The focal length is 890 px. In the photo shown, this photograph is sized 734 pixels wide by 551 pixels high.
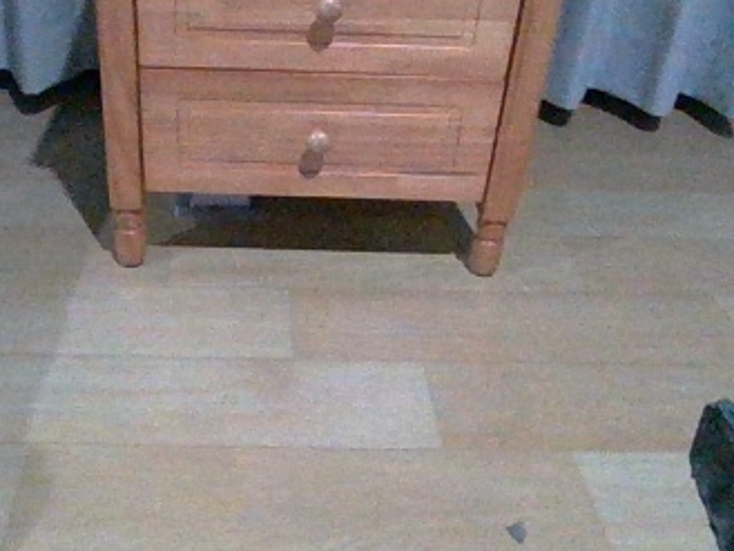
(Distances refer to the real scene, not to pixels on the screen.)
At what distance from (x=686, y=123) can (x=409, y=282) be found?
2.298 ft

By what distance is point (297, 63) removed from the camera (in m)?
0.864

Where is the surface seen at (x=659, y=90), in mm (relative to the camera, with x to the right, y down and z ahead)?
(411, -264, 1312)

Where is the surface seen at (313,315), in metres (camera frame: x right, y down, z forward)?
(-0.059, 0.043, 0.971)

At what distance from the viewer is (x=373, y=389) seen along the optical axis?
884 millimetres

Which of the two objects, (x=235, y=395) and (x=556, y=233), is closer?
(x=235, y=395)

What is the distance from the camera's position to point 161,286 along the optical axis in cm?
98.6

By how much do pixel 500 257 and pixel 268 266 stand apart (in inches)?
11.08

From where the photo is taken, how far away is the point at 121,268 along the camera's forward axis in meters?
1.007

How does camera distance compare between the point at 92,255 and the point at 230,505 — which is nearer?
the point at 230,505

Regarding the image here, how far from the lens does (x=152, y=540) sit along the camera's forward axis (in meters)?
0.698

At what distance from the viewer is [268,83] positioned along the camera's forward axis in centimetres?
87.3

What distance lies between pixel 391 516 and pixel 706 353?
0.420 meters

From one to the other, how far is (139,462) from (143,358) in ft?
0.476

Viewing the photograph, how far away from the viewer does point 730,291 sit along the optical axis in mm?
1086

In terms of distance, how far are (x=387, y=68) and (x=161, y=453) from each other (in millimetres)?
423

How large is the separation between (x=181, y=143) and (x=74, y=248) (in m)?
0.234

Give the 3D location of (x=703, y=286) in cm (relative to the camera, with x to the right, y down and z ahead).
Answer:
(38.8, 1.2, 109.1)

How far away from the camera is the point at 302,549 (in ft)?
2.333

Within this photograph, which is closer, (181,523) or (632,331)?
(181,523)

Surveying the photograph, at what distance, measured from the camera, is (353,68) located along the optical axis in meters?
0.871
